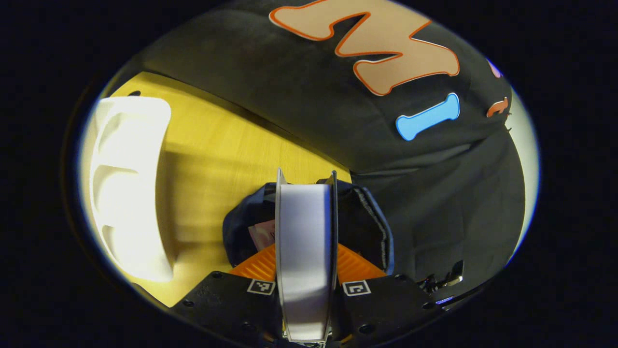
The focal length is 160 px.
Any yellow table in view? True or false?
True
